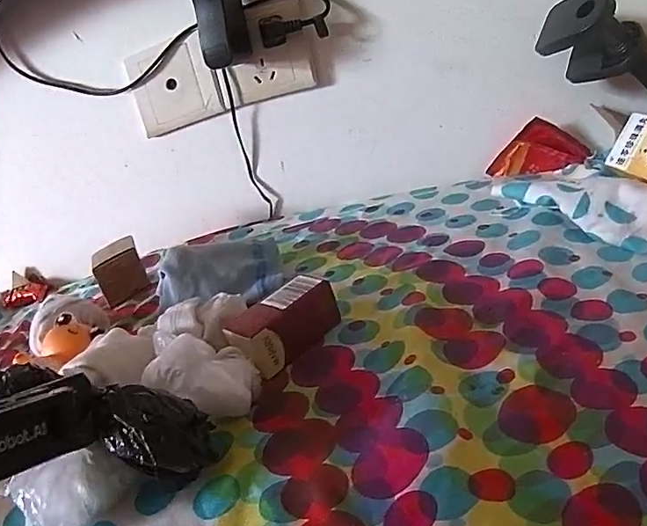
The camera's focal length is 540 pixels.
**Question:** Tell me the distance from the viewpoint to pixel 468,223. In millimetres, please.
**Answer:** 408 millimetres.

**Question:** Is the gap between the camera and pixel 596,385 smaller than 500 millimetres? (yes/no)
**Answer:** Yes.

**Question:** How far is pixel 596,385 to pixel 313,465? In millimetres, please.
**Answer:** 133 millimetres.

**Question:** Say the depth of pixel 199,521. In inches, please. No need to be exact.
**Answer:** 8 inches.

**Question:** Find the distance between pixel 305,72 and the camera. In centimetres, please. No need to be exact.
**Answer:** 47 centimetres.

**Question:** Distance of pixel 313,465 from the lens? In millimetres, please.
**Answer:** 226 millimetres.

